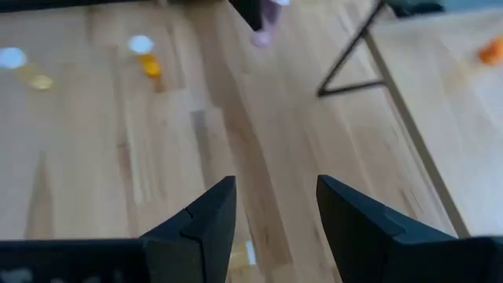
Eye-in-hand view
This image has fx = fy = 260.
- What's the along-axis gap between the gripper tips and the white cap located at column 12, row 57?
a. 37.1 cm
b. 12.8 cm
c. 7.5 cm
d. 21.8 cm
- d
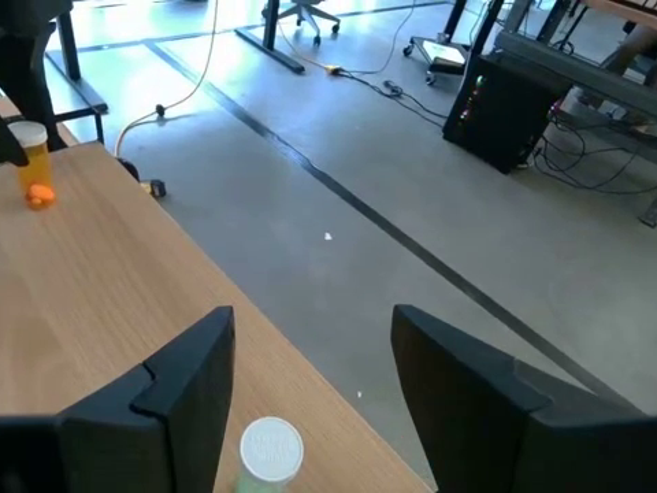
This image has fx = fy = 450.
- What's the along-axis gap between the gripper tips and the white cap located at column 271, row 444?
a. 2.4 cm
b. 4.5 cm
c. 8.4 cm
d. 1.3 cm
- b
